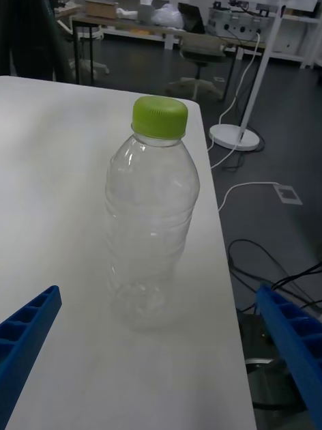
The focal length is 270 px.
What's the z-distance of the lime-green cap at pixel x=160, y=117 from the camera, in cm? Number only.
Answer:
14.2
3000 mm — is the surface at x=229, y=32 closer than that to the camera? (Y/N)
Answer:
Y
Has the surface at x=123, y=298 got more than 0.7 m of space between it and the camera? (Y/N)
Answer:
N
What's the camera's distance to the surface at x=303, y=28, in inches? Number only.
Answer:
193.6
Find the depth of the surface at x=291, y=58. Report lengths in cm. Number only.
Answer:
516.9
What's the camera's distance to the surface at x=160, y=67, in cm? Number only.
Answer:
416.5
